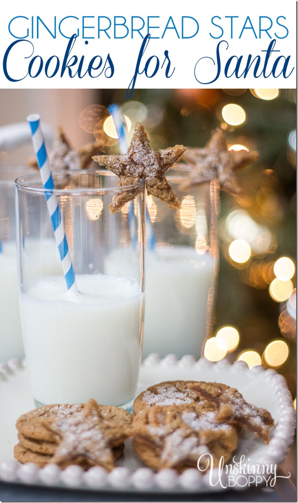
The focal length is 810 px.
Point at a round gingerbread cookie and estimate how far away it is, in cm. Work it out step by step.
Position in the image: (181, 436)
Endpoints: (131, 434), (237, 438)
Size in pixels = √((237 − 131)² + (438 − 434)²) = 106 px
True size ≈ 5.2 cm
Depth = focal length × true size ÷ size in pixels = 810 × 5.2 ÷ 106 = 39.7 cm
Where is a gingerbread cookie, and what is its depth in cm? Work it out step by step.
Position in the image: (73, 435)
Endpoints: (19, 439), (126, 431)
Size in pixels = √((126 − 19)² + (439 − 431)²) = 107 px
True size ≈ 5.3 cm
Depth = focal length × true size ÷ size in pixels = 810 × 5.3 ÷ 107 = 40.1 cm
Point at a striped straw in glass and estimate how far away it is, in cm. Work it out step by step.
Position in the image: (53, 201)
Endpoints: (31, 115), (74, 290)
Size in pixels = √((74 − 31)² + (290 − 115)²) = 180 px
True size ≈ 10.1 cm
Depth = focal length × true size ÷ size in pixels = 810 × 10.1 ÷ 180 = 45.5 cm
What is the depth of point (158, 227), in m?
0.563
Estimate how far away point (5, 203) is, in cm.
55.0
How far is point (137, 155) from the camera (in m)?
0.463
